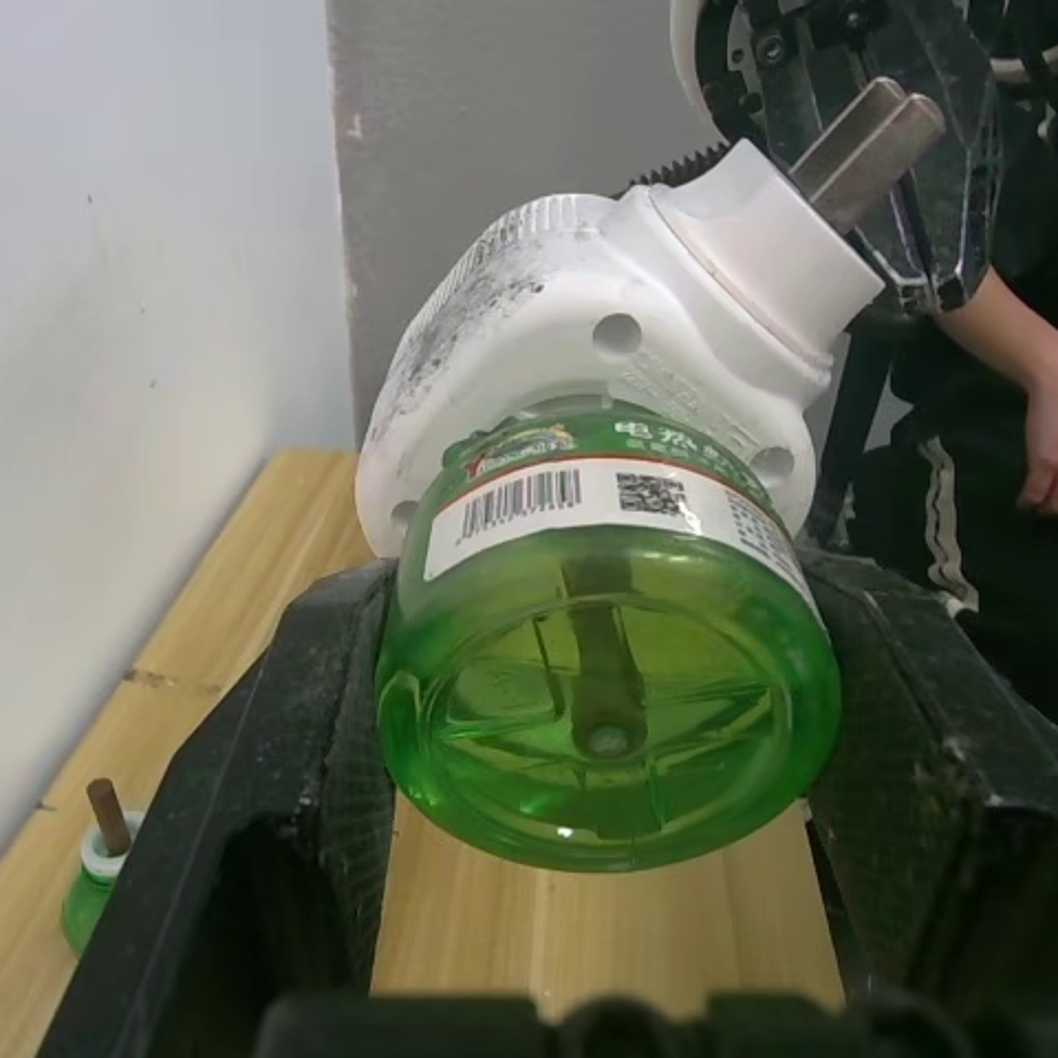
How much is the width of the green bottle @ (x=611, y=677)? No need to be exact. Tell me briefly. Roughly 4 centimetres.
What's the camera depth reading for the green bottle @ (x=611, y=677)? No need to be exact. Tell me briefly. Its depth is about 8 centimetres.
